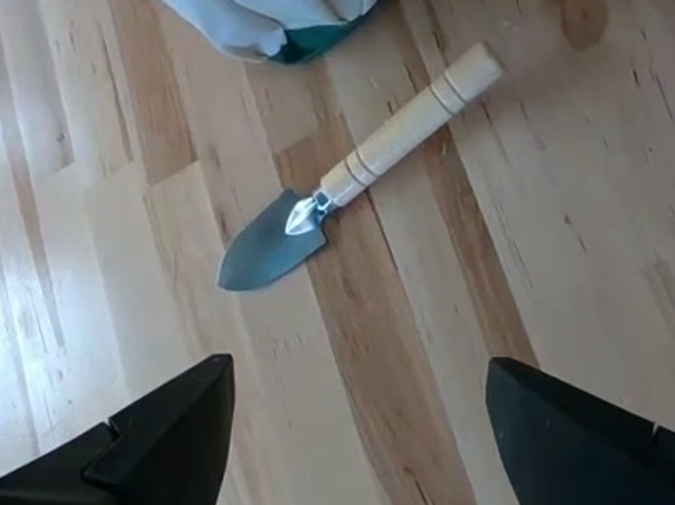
### my fingertips and the trowel @ x=340, y=180: how far apart?
6.4 inches

